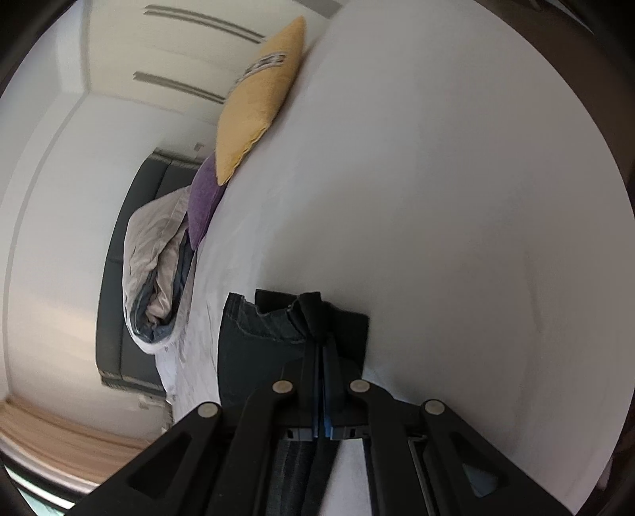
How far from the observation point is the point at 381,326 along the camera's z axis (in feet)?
0.430

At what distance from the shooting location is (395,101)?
0.153 m

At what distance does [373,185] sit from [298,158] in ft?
0.483

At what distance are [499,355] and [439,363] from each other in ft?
0.098

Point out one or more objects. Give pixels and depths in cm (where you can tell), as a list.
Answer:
- sheet [436,198]: 11.6 cm
- pants [254,341]
- dark headboard [112,297]: 123.1 cm

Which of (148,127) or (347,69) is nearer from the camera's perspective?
(347,69)

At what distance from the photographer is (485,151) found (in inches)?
3.65

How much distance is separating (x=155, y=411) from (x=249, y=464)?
2117 millimetres

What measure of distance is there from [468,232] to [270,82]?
45.5cm

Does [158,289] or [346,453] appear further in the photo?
[158,289]

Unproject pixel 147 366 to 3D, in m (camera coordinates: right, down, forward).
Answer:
(-1.226, 0.665, 1.328)

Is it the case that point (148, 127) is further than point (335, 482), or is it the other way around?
point (148, 127)

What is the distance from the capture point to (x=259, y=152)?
43.1 cm

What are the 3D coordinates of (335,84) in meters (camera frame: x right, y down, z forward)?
(0.021, -0.242, 0.244)

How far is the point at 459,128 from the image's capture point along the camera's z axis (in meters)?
0.106

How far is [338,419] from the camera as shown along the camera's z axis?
6.8 centimetres

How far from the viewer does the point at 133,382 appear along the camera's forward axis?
1.257 m

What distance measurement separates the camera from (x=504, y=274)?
0.267 ft
